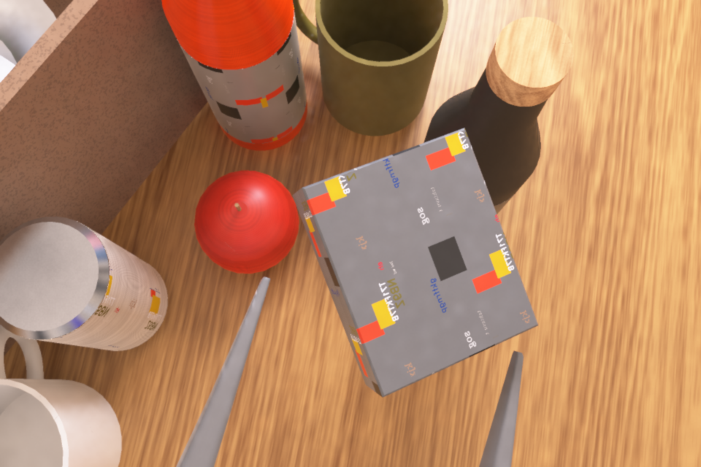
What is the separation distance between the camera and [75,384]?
424 millimetres

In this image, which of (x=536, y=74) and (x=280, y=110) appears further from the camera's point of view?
(x=280, y=110)

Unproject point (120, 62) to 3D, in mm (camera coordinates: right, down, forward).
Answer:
(-131, -98, 364)

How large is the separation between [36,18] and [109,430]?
0.908 ft

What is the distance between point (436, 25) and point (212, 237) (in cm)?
20.0

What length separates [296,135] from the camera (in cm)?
48.2

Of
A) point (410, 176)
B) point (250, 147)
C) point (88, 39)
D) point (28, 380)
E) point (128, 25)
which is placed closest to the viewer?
point (410, 176)

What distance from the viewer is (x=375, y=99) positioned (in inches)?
16.56

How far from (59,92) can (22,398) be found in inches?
8.79

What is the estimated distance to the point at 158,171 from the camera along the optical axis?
475mm

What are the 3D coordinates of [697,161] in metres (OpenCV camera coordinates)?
(0.261, -0.054, 0.479)

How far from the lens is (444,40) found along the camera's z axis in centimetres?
50.1

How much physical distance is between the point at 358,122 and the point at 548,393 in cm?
23.3

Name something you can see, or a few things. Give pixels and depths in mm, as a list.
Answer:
- can [77,287]: 332 mm

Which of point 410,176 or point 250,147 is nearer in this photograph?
point 410,176

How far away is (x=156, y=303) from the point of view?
42.3cm

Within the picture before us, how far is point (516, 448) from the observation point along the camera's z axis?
43.1cm

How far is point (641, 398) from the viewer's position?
439 mm
